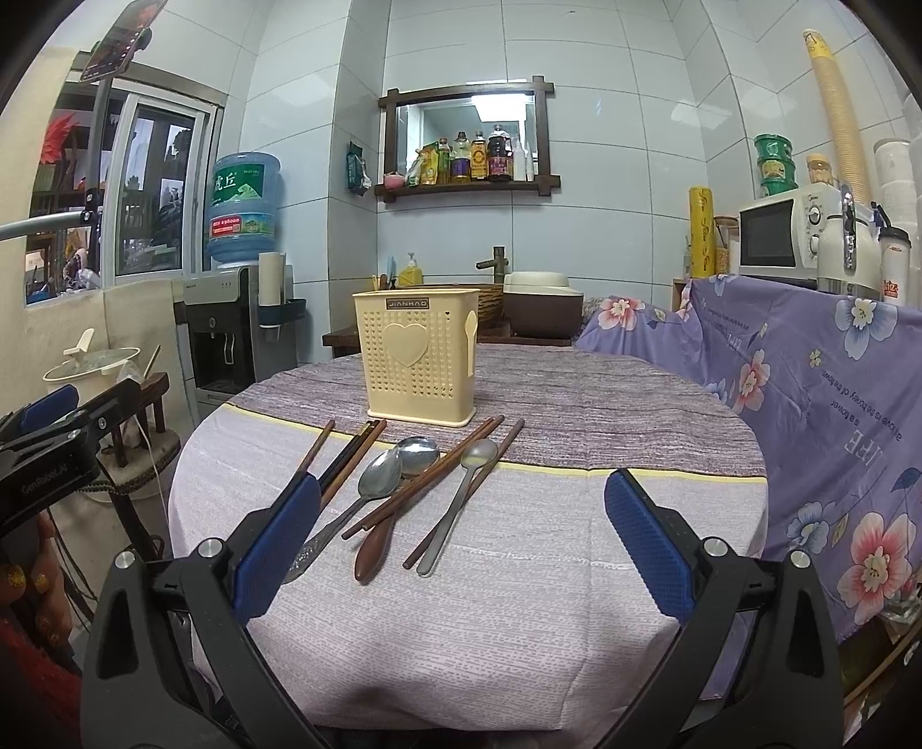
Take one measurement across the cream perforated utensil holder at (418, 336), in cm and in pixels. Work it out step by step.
True size ≈ 15.8 cm
Opposite edges: (412, 420), (416, 287)
Apparent size = √((416 - 412)² + (420 - 287)²) = 133 px
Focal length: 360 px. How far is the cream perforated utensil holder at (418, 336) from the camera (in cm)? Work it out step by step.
Depth = focal length × true size / apparent size = 360 × 15.8 / 133 = 42.8 cm
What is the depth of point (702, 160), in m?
1.084
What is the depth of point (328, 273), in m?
1.133
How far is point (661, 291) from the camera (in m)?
1.292
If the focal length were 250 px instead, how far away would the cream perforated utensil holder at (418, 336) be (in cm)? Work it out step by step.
Depth = focal length × true size / apparent size = 250 × 15.8 / 133 = 29.7 cm
